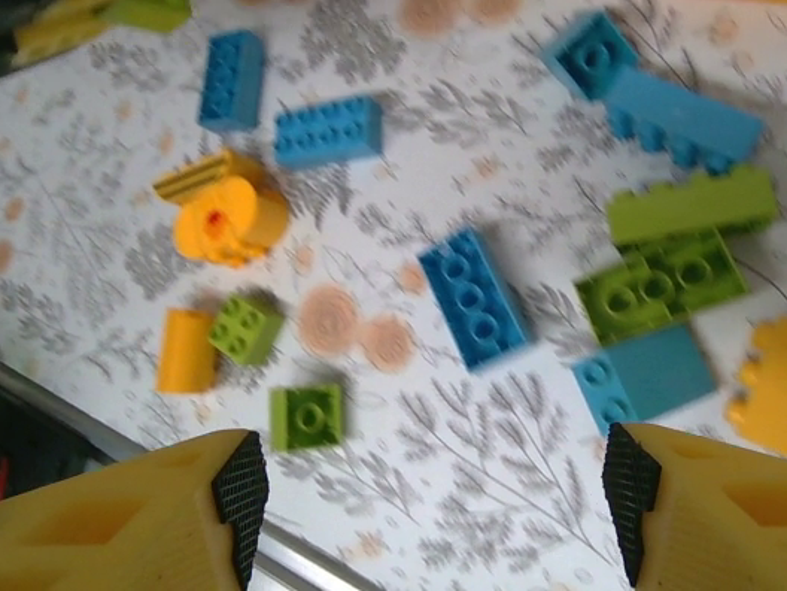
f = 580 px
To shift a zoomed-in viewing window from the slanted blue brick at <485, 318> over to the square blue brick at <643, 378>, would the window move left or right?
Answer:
right
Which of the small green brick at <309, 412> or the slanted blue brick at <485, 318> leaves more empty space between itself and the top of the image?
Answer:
the small green brick
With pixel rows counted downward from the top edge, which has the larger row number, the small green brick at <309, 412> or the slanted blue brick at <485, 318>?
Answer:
the small green brick
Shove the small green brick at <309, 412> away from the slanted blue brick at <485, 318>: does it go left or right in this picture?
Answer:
left
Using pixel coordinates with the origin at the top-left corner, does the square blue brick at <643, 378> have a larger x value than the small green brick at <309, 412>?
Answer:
yes
